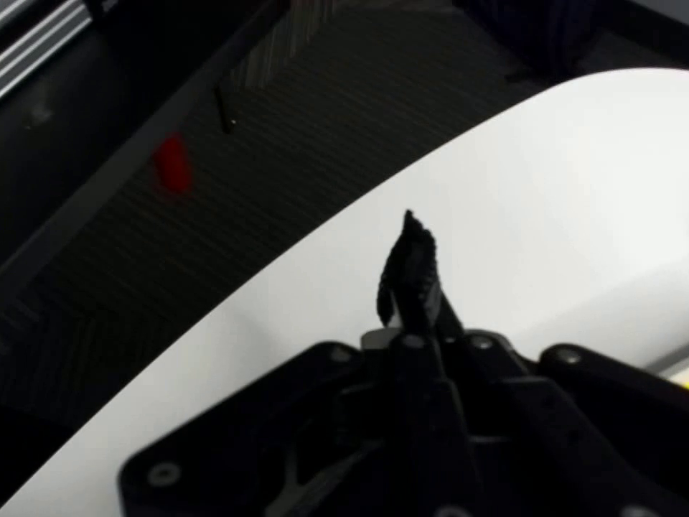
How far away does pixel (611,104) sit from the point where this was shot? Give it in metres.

about 0.343 metres

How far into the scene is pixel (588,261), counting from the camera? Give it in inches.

about 11.7 inches

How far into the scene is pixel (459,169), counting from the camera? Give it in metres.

about 0.314 metres

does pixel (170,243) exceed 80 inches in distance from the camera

no

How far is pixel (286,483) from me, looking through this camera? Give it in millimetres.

about 104 millimetres

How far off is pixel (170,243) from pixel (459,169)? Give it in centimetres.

about 94.1 centimetres

